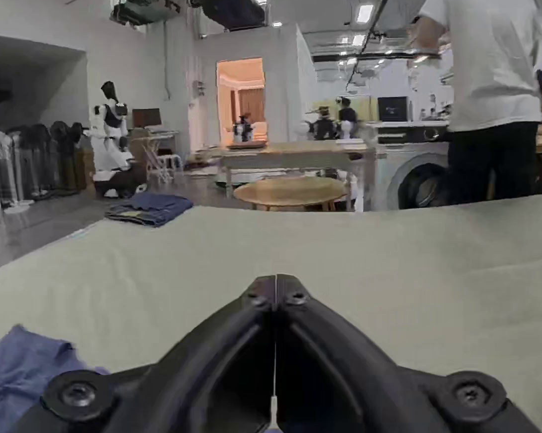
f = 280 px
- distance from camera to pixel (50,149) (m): 3.66
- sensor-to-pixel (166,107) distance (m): 5.63
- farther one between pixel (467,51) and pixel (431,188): pixel (431,188)
